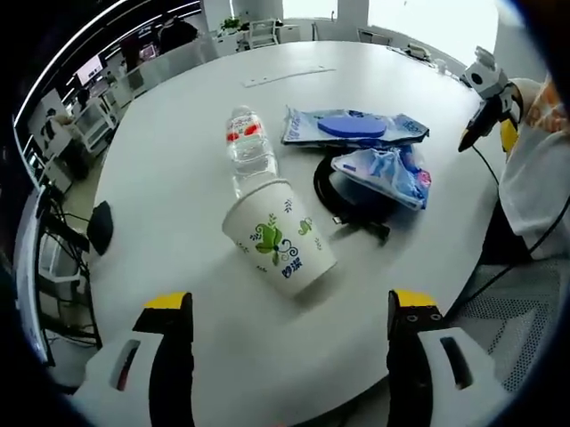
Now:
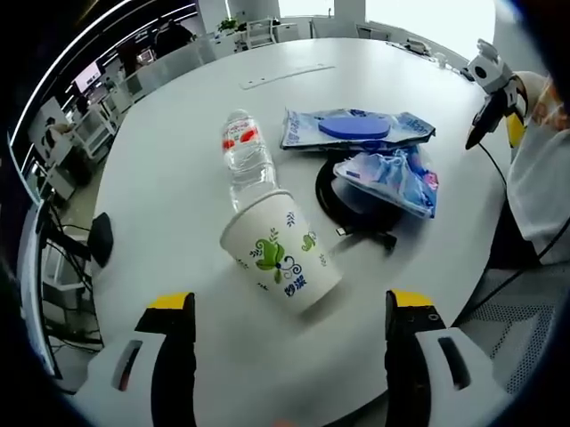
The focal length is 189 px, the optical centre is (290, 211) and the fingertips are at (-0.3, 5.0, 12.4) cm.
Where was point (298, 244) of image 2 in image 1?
[295, 228]
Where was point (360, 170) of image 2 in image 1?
[356, 164]
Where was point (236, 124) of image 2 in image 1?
[240, 119]
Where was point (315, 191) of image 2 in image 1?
[313, 183]
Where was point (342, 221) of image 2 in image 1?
[338, 212]
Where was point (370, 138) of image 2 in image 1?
[366, 136]
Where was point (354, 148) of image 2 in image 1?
[351, 145]
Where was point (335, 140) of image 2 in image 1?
[333, 137]
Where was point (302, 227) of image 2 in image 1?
[299, 213]
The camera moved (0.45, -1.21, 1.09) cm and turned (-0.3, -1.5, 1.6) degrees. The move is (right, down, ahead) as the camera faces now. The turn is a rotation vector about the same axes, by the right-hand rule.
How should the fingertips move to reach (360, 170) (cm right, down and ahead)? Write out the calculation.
Same point in image 1: (356, 164)
Lens distortion: too large to triangulate
Depth by eye ≈ 15.5 cm
Right of the camera ≈ 6.2 cm
Down from the camera ≈ -3.6 cm
Offset = (right, down, depth) - fingertips = (6.2, -3.6, 15.5) - (-0.3, 5.0, 12.4) = (6.5, -8.6, 3.1) cm
Is that point where the fingertips would close? no
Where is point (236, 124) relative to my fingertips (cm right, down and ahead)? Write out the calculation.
Same point in image 1: (240, 119)
Lens distortion: too large to triangulate
Depth by eye ≈ 20.3 cm
Right of the camera ≈ -6.5 cm
Down from the camera ≈ -10.4 cm
Offset = (right, down, depth) - fingertips = (-6.5, -10.4, 20.3) - (-0.3, 5.0, 12.4) = (-6.2, -15.4, 7.9) cm
Is that point where the fingertips would close? no
